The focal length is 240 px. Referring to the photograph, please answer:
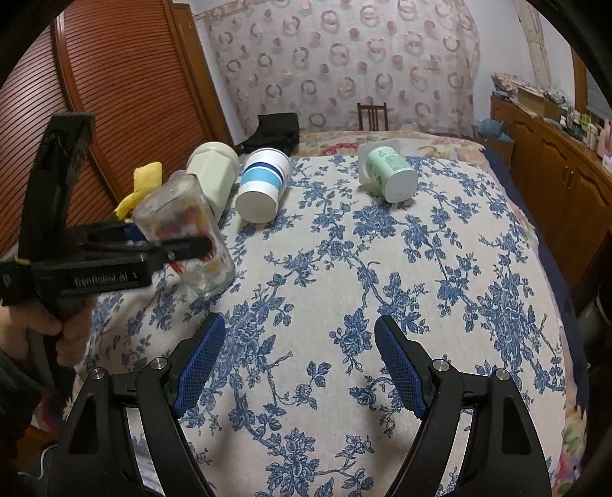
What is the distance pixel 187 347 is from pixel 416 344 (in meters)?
0.09

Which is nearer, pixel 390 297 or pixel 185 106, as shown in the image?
pixel 390 297

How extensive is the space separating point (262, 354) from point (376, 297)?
9.8 cm

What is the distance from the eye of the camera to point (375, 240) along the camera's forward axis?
0.725ft

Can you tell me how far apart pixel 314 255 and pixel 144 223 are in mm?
152

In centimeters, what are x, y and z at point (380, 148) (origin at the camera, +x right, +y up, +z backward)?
(9.9, 12.7, -25.5)

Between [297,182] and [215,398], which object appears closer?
[215,398]

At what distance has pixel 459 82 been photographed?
113.1cm

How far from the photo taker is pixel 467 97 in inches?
46.88

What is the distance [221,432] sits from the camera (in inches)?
4.78

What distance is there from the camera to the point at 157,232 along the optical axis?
0.15 metres

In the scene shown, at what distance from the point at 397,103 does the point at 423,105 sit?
217 mm

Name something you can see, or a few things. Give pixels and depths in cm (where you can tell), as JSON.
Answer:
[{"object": "cup", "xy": [202, 273], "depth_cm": 18.8}, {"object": "wooden sideboard", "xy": [555, 161]}, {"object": "floral tablecloth", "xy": [344, 268], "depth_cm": 20.6}]

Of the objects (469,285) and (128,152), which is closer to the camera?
(469,285)

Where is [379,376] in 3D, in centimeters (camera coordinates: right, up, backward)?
(5.2, -8.1, -13.3)

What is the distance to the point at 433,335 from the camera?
0.14 metres

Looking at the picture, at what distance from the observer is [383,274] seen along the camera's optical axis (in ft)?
0.63

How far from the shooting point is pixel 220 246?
19.6 centimetres
